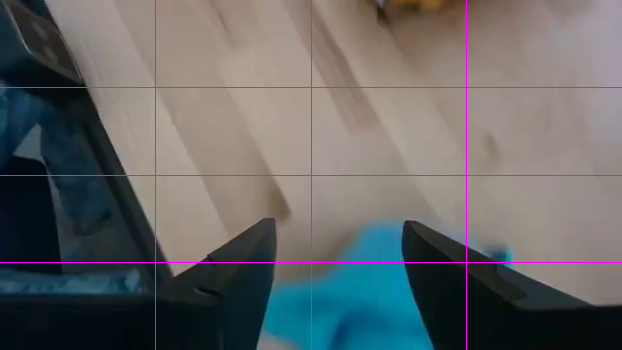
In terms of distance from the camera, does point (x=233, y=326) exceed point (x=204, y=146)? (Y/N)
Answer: N
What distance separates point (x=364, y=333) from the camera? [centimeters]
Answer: about 20.9 centimeters
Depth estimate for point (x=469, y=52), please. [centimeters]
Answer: about 25.9 centimeters
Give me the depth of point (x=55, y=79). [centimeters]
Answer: about 20.0 centimeters
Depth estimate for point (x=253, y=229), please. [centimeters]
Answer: about 9.4 centimeters
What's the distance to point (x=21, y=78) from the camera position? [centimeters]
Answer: about 18.6 centimeters
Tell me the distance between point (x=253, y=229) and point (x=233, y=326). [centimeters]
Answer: about 3.3 centimeters
